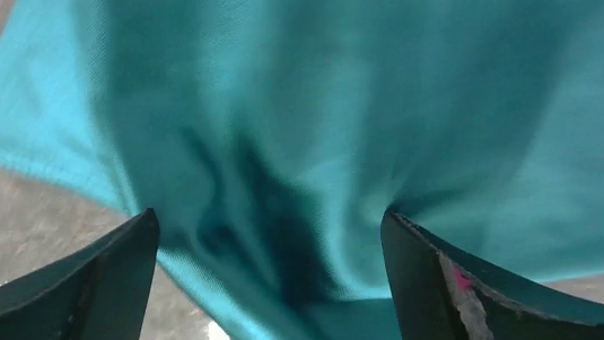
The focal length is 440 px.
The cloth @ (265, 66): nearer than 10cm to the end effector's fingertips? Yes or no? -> Yes.
